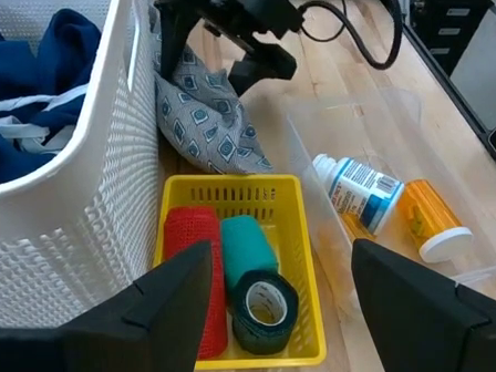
Measure how far the small yellow slotted bin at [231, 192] is from the gripper's fingertips. (in mm) Leave out the unit.
Answer: 213
What distance lies between the orange pill bottle and the tips of the gripper? (in mm) Leave out the unit.
Answer: 265
